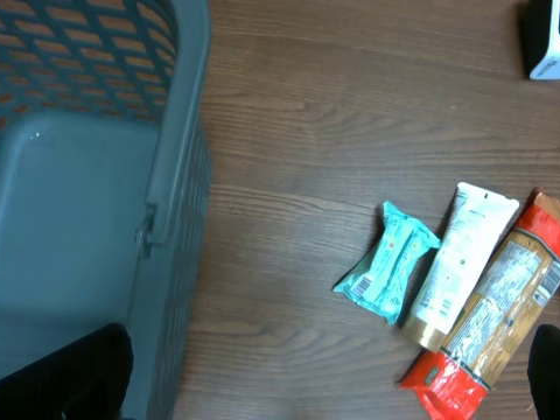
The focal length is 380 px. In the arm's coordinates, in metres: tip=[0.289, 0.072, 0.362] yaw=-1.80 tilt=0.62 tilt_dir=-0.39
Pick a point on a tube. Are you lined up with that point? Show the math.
Tube: pixel (484, 209)
Where the gripper would land if it went straight down: (288, 284)
Error right in the image ~ 0.238 m
Error up in the image ~ 0.094 m
Image right, in the arm's axes = (cos(yaw), sin(yaw)) = (cos(-1.80), sin(-1.80)) = (-0.227, -0.974)
Image up, in the arm's axes = (-sin(yaw), cos(yaw)) = (0.974, -0.227)
Move = error right * image right + error up * image up = 0.238 * (-0.227, -0.974) + 0.094 * (0.974, -0.227) = (0.038, -0.253) m
Goal = tip + move = (0.289, 0.072) + (0.038, -0.253) = (0.327, -0.181) m
Distance to move = sqrt(0.038**2 + (-0.253)**2) = 0.256 m
Lined up (within 0.02 m)? 0.256 >= 0.02, so no
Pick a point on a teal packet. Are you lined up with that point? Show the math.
Teal packet: pixel (373, 285)
Where the gripper would land if it went straight down: (288, 284)
Error right in the image ~ 0.097 m
Error up in the image ~ 0.002 m
Image right, in the arm's axes = (cos(yaw), sin(yaw)) = (cos(-1.80), sin(-1.80)) = (-0.227, -0.974)
Image up, in the arm's axes = (-sin(yaw), cos(yaw)) = (0.974, -0.227)
Move = error right * image right + error up * image up = 0.097 * (-0.227, -0.974) + 0.002 * (0.974, -0.227) = (-0.020, -0.095) m
Goal = tip + move = (0.289, 0.072) + (-0.020, -0.095) = (0.269, -0.023) m
Distance to move = sqrt((-0.020)**2 + (-0.095)**2) = 0.097 m
Lined up (within 0.02 m)? 0.097 >= 0.02, so no
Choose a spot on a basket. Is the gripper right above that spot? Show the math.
Basket: pixel (81, 175)
Where the gripper would land if it went straight down: (288, 284)
Error right in the image ~ -0.243 m
Error up in the image ~ 0.123 m
Image right, in the arm's axes = (cos(yaw), sin(yaw)) = (cos(-1.80), sin(-1.80)) = (-0.227, -0.974)
Image up, in the arm's axes = (-sin(yaw), cos(yaw)) = (0.974, -0.227)
Move = error right * image right + error up * image up = -0.243 * (-0.227, -0.974) + 0.123 * (0.974, -0.227) = (0.175, 0.209) m
Goal = tip + move = (0.289, 0.072) + (0.175, 0.209) = (0.464, 0.281) m
Distance to move = sqrt(0.175**2 + 0.209**2) = 0.273 m
Lined up (within 0.02 m)? 0.273 >= 0.02, so no
